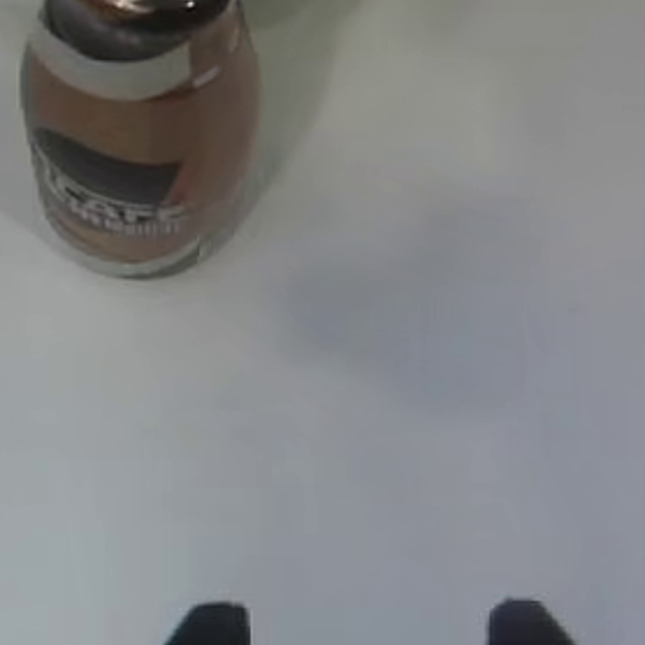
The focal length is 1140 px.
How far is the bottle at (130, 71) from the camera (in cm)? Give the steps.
Real size ≈ 5.3 cm
Opposite edges: (22, 71), (258, 71)
Size in pixels = 258 - 22 = 236 px
Depth = focal length * real size / size in pixels = 1140 * 5.3 / 236 = 25.6 cm
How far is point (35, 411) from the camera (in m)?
0.33
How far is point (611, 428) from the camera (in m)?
0.36
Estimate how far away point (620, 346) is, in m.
0.37
